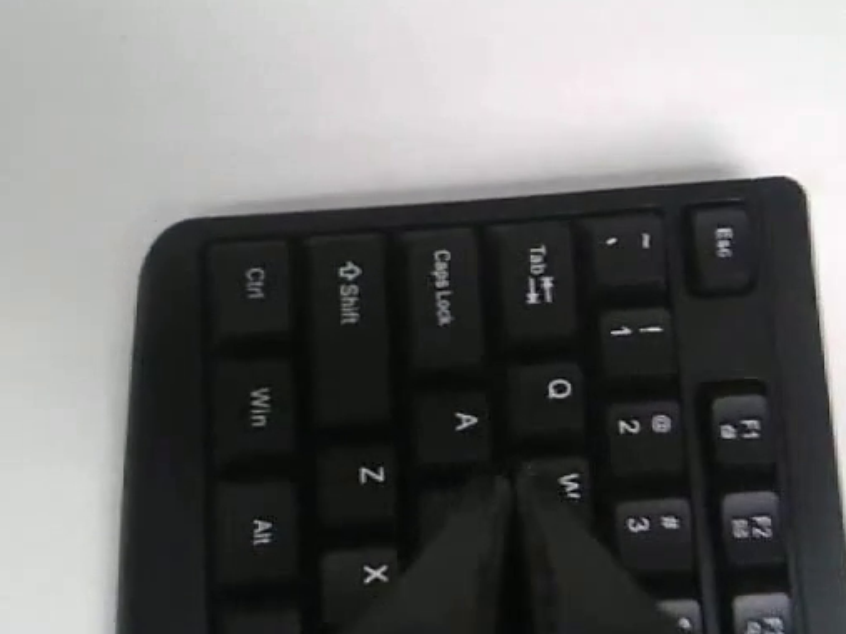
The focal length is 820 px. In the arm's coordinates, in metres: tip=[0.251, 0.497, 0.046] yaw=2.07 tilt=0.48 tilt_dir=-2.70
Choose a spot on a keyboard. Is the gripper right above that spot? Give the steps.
Keyboard: at (613, 344)
Spot straight below the gripper: (494, 536)
Gap right in the picture ~ 0.022 m
Gap up in the picture ~ 0.040 m
Picture right, in the arm's axes = (cos(yaw), sin(yaw)) = (cos(2.07), sin(2.07)) = (-0.479, 0.878)
Picture up, in the arm's axes = (-sin(yaw), cos(yaw)) = (-0.878, -0.479)
Move = gap right * picture right + gap up * picture up = 0.022 * (-0.479, 0.878) + 0.040 * (-0.878, -0.479) = (-0.046, 0.000) m
Target = tip + move = (0.251, 0.497) + (-0.046, 0.000) = (0.205, 0.497) m
Distance to move = sqrt((-0.046)**2 + 0.000**2) = 0.046 m
Lined up (within 0.02 m)? 0.046 >= 0.02, so no
